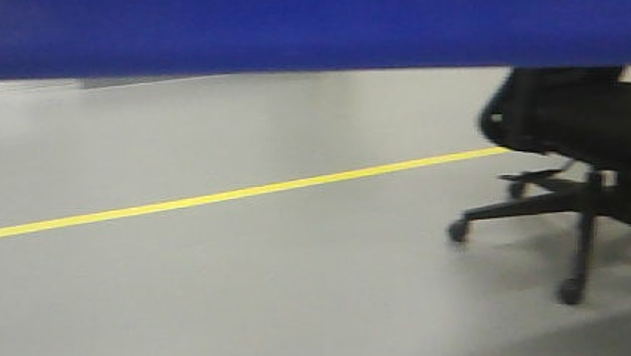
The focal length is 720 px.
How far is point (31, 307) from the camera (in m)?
1.790
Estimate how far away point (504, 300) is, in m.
1.770
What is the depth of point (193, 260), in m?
1.969
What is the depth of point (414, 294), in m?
1.812
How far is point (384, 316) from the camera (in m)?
1.726
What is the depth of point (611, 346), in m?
1.595
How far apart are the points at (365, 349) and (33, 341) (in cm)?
74.6
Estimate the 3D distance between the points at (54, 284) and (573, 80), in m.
1.507
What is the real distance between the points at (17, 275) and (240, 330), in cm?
67.5
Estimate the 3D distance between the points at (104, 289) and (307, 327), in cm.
55.6
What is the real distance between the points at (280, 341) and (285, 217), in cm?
63.3
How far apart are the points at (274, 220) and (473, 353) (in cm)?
83.3
